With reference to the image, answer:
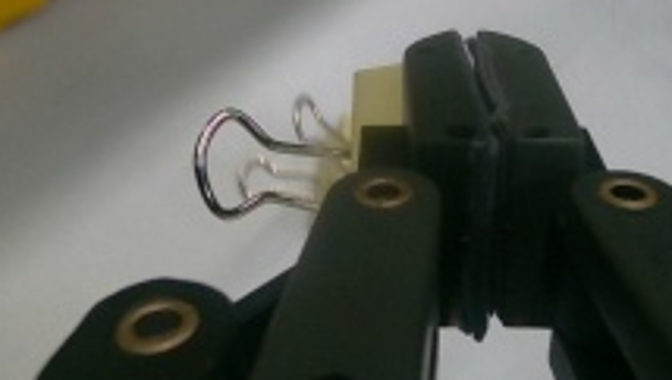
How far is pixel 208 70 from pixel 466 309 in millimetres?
208

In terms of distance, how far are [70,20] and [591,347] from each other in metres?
0.26

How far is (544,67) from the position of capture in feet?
0.35

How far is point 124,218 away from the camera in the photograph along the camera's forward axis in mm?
239

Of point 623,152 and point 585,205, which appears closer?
point 585,205

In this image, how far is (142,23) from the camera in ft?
0.95

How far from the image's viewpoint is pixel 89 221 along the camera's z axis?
0.24 meters

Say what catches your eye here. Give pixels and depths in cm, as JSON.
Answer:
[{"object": "cream binder clip", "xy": [378, 98], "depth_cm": 11.4}]

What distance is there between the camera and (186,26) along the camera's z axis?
0.957ft

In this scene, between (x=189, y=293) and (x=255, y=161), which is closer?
(x=189, y=293)

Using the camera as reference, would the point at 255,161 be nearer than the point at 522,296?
No

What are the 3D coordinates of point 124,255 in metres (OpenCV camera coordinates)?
(-0.068, 0.021, 0.232)

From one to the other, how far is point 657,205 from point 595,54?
281mm

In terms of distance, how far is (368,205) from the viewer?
7.9 centimetres

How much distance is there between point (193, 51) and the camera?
0.934 ft

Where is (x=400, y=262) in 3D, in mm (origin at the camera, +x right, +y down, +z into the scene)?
(7, 7, 69)

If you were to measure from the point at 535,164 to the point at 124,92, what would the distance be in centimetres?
21.2

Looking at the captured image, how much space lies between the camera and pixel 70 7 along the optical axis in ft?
0.94
